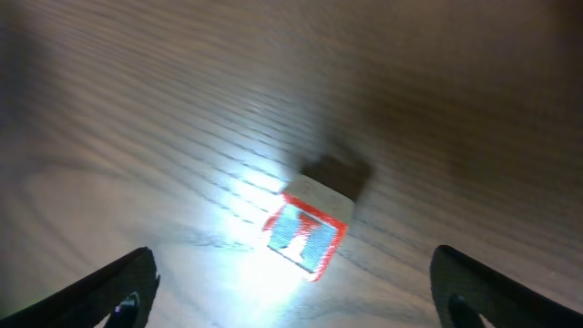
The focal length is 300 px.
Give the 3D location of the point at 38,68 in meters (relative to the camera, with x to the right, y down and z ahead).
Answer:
(-0.150, -0.056, 0.175)

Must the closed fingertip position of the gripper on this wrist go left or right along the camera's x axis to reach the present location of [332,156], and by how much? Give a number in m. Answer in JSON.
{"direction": "right", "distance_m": 0.020}

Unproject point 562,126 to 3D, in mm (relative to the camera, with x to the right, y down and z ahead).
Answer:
(104, -14, 111)

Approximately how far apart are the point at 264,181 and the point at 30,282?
0.671 feet

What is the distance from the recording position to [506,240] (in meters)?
0.123

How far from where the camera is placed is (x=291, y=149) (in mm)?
142

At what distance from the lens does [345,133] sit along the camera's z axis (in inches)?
5.25

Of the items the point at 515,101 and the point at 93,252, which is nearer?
the point at 515,101

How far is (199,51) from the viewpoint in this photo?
14.5 cm

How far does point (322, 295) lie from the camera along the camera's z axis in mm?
152

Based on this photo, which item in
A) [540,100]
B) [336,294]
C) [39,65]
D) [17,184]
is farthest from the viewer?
[17,184]

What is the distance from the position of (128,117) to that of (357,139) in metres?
0.125

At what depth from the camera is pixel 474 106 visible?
11.8 cm

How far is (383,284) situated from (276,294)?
0.057 meters

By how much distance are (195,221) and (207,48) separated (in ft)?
0.302

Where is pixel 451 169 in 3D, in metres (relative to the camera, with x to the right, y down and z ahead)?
(0.069, 0.003, 0.124)

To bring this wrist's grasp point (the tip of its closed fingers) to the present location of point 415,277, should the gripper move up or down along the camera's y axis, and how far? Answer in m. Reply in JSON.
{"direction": "down", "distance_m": 0.019}

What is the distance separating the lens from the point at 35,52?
173mm

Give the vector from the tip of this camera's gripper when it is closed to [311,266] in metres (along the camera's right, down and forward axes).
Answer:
(0.009, 0.006, 0.021)

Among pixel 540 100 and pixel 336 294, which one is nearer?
pixel 540 100

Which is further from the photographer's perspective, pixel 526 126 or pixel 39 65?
pixel 39 65

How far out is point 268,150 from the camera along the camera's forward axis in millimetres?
145

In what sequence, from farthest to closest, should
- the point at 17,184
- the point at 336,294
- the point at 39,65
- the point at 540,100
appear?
the point at 17,184 > the point at 39,65 > the point at 336,294 > the point at 540,100

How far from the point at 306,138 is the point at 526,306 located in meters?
0.097

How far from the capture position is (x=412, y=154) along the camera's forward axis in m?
0.127

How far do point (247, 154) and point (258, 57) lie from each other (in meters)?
0.047

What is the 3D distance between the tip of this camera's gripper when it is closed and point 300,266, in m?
0.024
